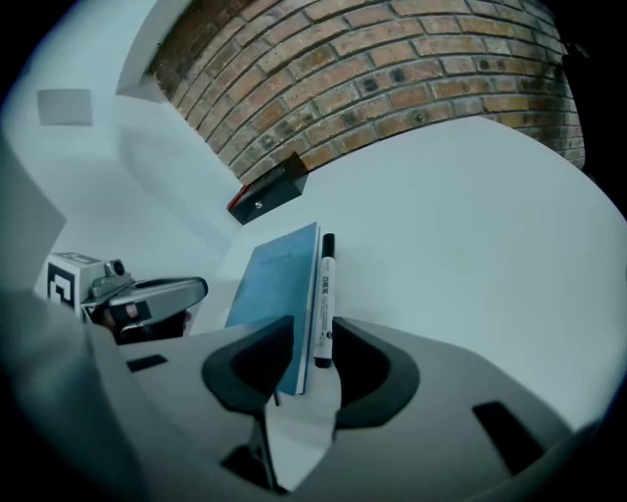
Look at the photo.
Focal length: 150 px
Q: Range to point x=379, y=169 in mm?
A: 251 mm
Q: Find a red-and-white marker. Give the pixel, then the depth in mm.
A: Red-and-white marker not visible
Q: What's the depth of the black marker located at x=324, y=284 in this frame in mm?
A: 146 mm
